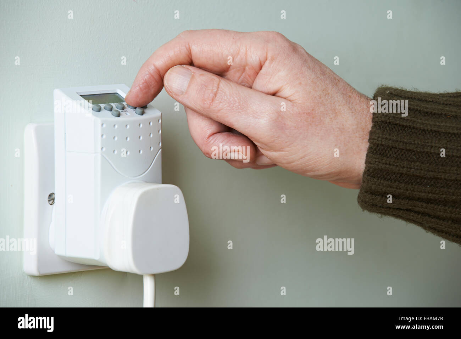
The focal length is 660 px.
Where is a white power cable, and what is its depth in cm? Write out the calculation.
Position in the image: (149, 290)
Opposite edges: (149, 274), (149, 306)
Apparent size = 306 - 274 = 32 px
True size ≈ 1.7 cm
Distance from the camera = focal length × true size / apparent size = 660 × 1.7 / 32 = 35.1 cm
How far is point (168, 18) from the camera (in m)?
0.390
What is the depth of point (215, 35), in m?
0.345
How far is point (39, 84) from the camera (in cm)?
35.6
